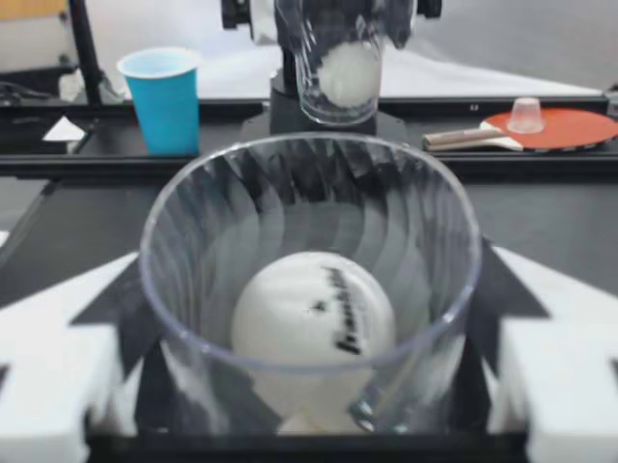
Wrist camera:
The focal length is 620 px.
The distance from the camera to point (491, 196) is 67 centimetres.
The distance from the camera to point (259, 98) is 86 centimetres.
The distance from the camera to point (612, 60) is 88 centimetres.
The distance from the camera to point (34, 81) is 213 centimetres.
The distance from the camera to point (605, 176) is 70 centimetres.
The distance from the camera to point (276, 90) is 67 centimetres.
